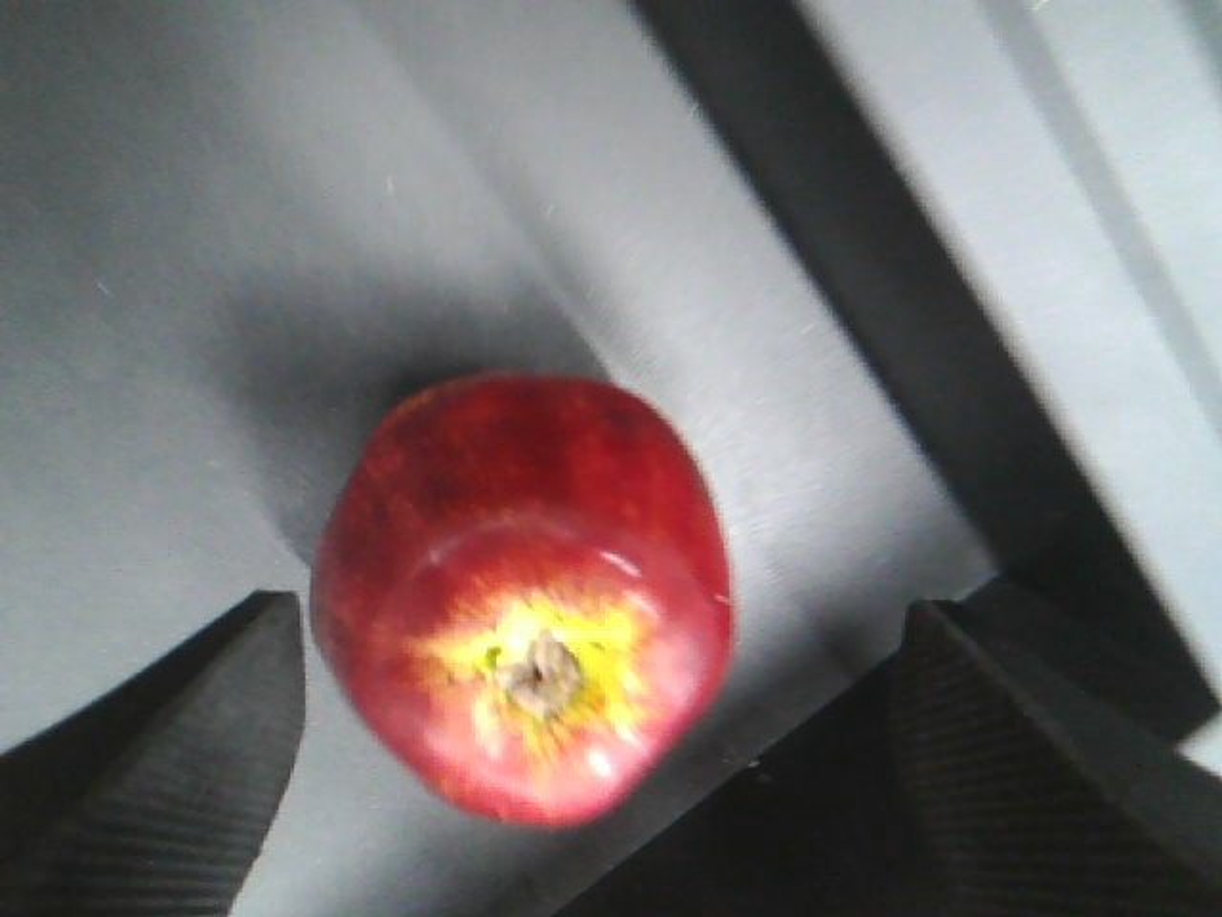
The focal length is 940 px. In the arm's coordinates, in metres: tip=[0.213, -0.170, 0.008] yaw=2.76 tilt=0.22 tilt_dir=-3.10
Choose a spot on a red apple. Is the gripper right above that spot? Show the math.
Red apple: at (520, 606)
Where the gripper would land: (584, 595)
Offset right in the image ~ -0.009 m
Offset up in the image ~ -0.001 m
Image right, in the arm's axes = (cos(yaw), sin(yaw)) = (cos(2.76), sin(2.76)) = (-0.928, 0.372)
Image up, in the arm's axes = (-sin(yaw), cos(yaw)) = (-0.372, -0.928)
Move = offset right * image right + offset up * image up = -0.009 * (-0.928, 0.372) + (-0.001) * (-0.372, -0.928) = (0.009, -0.002) m
Target = tip + move = (0.213, -0.170) + (0.009, -0.002) = (0.222, -0.172) m
Length of the move = sqrt(0.009**2 + (-0.002)**2) = 0.009 m
Lined up (within 0.02 m)? 0.009 < 0.02, so yes
